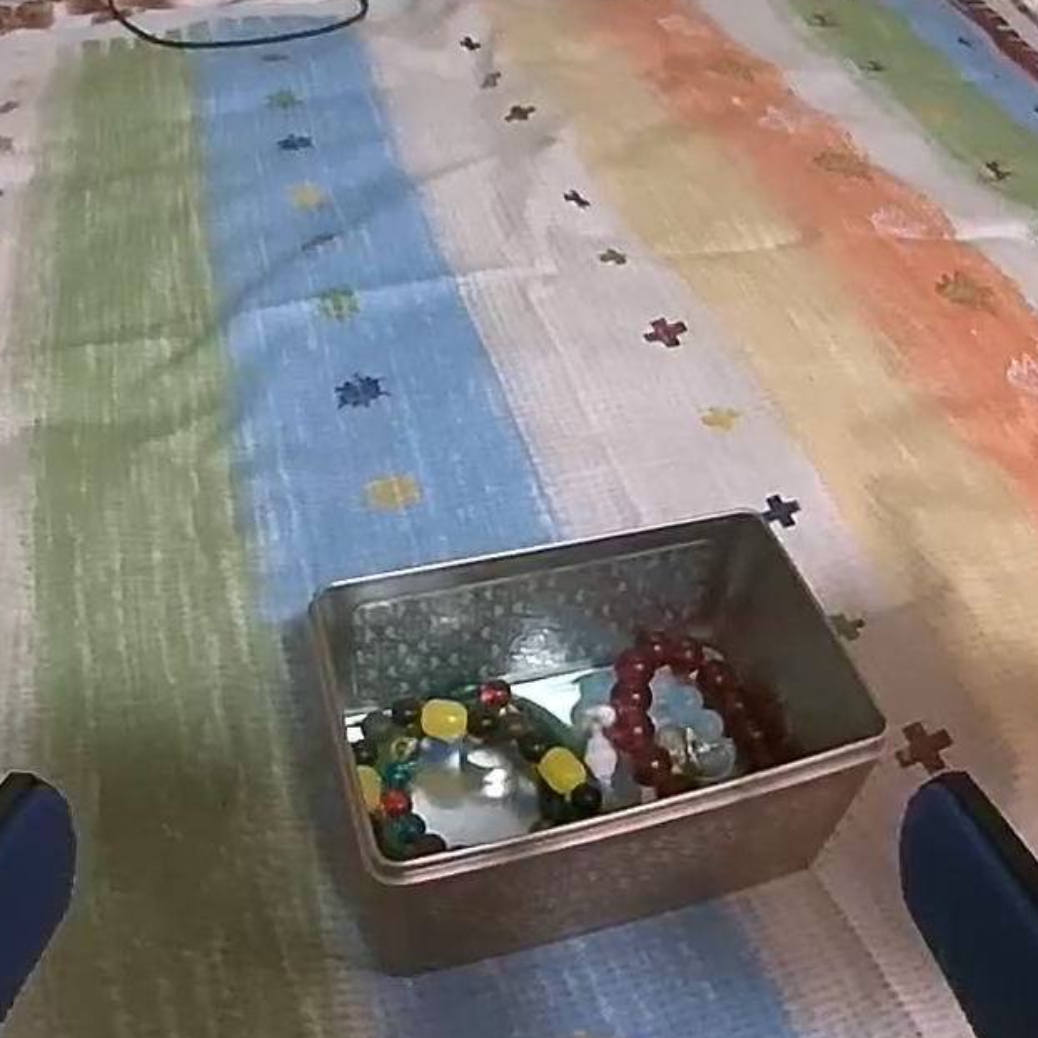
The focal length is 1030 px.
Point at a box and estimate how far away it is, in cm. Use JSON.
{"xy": [554, 609], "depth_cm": 31.8}
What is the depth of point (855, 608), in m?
0.361
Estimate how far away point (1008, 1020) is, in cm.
7.8
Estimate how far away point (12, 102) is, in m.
0.624
